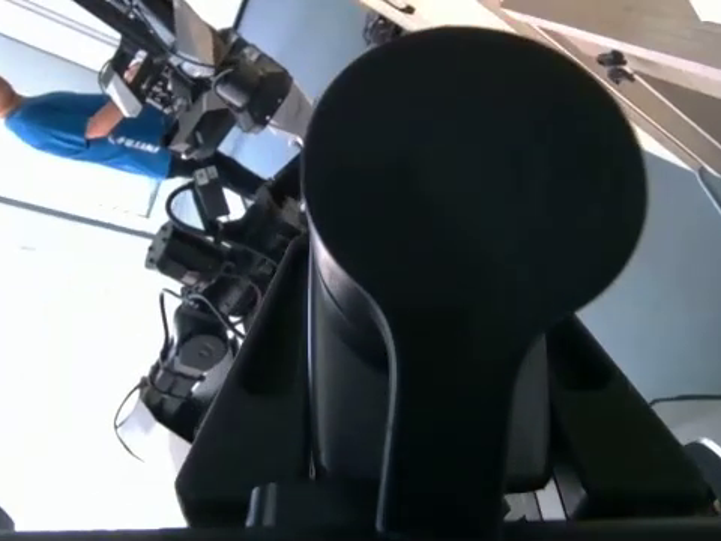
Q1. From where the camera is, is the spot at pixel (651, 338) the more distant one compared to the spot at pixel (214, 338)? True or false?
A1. True

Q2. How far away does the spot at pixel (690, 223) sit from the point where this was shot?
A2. 110.6 centimetres

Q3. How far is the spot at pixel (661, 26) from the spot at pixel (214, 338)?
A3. 55.2 centimetres

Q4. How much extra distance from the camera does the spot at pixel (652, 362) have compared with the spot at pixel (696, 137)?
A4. 19.2 centimetres

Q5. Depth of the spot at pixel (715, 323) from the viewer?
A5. 101.7 centimetres

